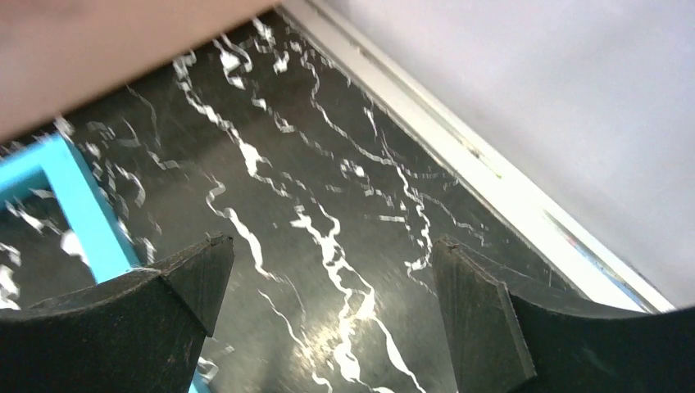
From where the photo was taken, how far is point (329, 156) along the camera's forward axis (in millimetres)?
274

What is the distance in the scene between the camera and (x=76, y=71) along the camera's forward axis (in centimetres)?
26.8

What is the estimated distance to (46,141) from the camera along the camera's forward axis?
254mm

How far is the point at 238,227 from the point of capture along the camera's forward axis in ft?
0.81

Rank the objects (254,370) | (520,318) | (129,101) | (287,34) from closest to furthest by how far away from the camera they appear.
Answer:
(520,318)
(254,370)
(129,101)
(287,34)

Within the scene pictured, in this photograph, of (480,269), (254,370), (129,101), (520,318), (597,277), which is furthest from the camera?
(129,101)

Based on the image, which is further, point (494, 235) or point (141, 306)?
point (494, 235)

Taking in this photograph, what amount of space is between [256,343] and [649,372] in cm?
20.0

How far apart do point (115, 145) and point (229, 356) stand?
0.19m

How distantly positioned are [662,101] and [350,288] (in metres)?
0.21

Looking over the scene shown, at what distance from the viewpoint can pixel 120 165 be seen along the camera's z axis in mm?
269

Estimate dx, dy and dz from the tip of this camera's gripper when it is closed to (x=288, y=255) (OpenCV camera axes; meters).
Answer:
(-0.032, 0.020, 0.088)

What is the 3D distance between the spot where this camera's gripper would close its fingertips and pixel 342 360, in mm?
96

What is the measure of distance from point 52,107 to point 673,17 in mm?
402

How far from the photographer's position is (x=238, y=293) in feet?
0.74

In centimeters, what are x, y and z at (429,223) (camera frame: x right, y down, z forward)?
(5.7, 1.7, 24.8)

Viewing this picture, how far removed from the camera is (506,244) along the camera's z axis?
24.1 centimetres

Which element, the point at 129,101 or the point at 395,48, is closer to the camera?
the point at 129,101

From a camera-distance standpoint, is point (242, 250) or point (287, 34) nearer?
point (242, 250)

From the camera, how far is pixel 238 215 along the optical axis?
25.1 centimetres

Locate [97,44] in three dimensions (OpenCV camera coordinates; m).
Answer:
(-0.188, -0.117, 0.264)

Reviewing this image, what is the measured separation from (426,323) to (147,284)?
0.562 ft

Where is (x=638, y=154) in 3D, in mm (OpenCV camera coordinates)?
(180, -28, 217)

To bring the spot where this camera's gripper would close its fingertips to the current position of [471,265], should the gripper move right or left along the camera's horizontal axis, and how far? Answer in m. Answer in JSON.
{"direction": "right", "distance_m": 0.044}

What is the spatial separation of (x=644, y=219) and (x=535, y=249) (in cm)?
7.6

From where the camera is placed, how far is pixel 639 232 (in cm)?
24.4

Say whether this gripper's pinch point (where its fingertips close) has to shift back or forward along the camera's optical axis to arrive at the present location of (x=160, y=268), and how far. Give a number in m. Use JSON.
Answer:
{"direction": "back", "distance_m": 0.048}
